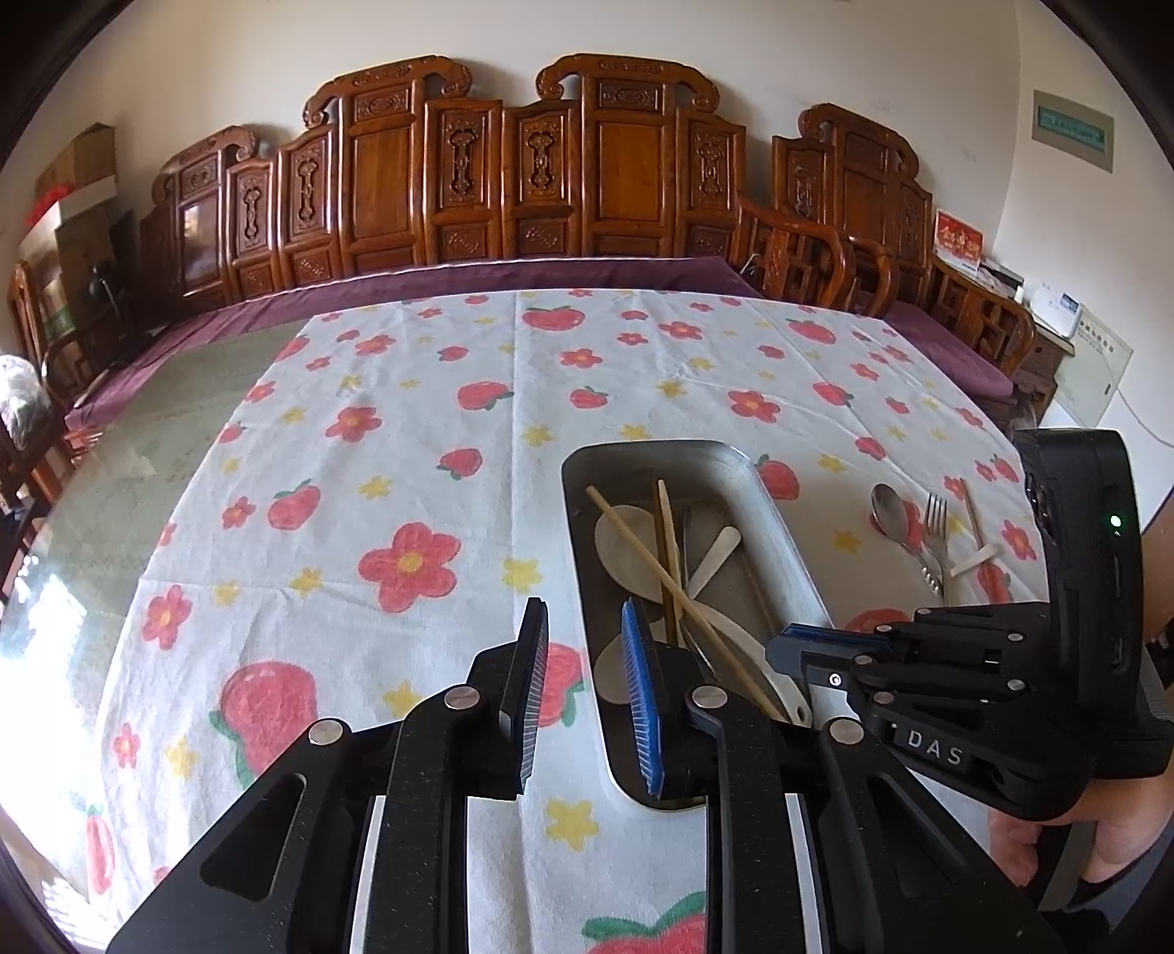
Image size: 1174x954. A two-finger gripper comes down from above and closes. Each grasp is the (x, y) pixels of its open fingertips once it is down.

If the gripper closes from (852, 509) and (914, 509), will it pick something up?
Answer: Yes

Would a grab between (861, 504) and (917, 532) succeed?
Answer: No

